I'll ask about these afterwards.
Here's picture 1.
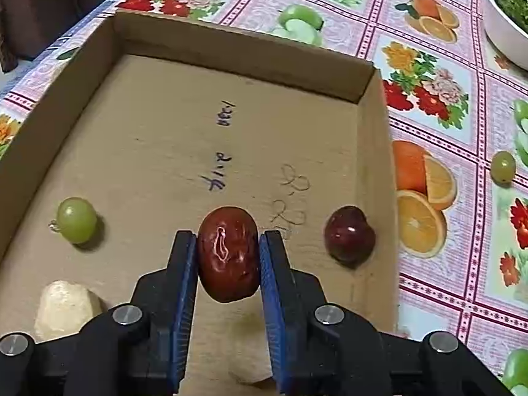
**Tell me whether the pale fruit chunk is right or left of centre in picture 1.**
left

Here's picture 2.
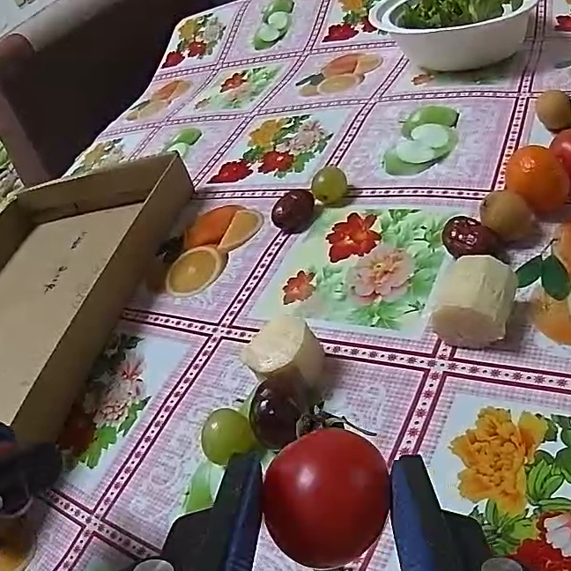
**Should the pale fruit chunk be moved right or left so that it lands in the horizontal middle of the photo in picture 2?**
left

